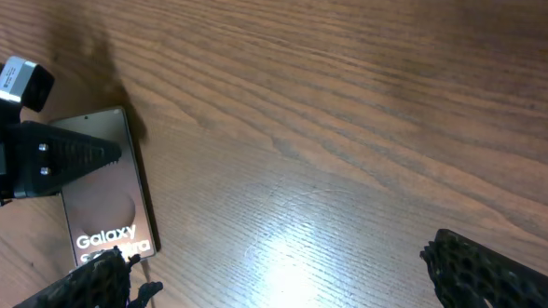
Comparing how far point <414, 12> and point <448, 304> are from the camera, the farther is point <414, 12>.
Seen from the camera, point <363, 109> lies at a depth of 9.4in.
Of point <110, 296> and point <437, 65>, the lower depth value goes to point <110, 296>.
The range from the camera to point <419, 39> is 8.8in.
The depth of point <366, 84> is 9.4in.
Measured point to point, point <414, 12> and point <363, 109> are 3.1in apart.
